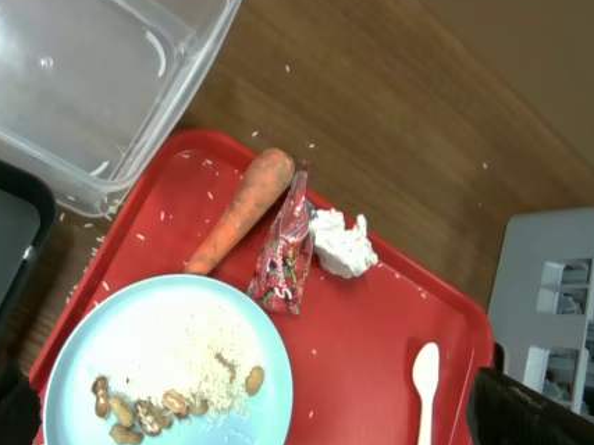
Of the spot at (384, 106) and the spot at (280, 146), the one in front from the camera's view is the spot at (280, 146).
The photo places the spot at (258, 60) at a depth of 0.43 m.
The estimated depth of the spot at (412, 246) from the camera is 0.49 m.
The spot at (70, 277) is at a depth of 0.31 m.
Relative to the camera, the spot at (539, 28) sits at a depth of 0.55 m.
